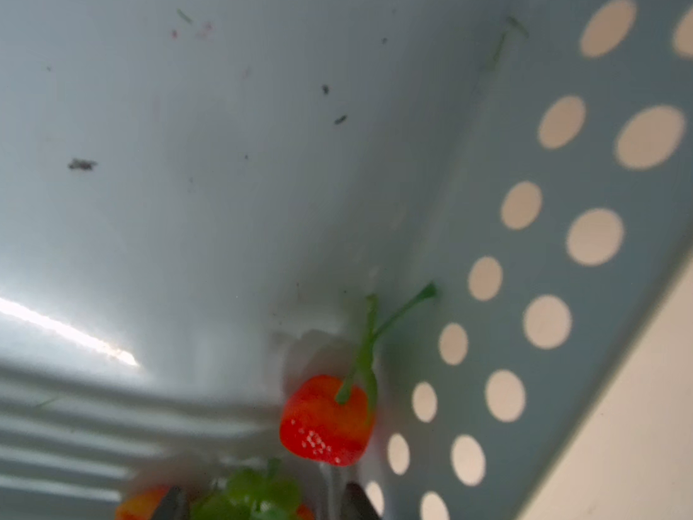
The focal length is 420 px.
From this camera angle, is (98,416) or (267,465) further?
(267,465)

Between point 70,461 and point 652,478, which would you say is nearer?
point 70,461

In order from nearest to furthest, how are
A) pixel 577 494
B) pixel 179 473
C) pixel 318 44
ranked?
pixel 318 44, pixel 179 473, pixel 577 494

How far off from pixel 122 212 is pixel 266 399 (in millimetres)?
60

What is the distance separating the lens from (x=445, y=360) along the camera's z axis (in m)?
0.095

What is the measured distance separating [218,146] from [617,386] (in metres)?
0.154

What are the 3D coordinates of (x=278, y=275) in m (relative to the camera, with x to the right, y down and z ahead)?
(-0.017, 0.003, 0.102)

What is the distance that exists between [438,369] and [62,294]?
84 mm

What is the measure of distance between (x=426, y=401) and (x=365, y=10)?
0.252 feet

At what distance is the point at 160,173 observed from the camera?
0.084 meters

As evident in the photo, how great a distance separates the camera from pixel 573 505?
7.27 inches

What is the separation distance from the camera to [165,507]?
78 millimetres

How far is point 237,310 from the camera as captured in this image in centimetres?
10.1

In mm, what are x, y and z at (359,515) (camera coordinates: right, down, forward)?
(2, 47, 85)

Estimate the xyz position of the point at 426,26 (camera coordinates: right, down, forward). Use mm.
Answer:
(15, -45, 96)

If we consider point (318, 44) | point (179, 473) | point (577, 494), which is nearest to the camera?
point (318, 44)

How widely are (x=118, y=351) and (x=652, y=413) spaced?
0.185 metres

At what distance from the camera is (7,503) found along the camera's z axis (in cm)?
9.4

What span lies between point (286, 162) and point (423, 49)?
0.036 metres

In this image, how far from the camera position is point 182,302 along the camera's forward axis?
95mm

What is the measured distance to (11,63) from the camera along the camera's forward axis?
0.068m

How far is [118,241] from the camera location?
0.279 feet
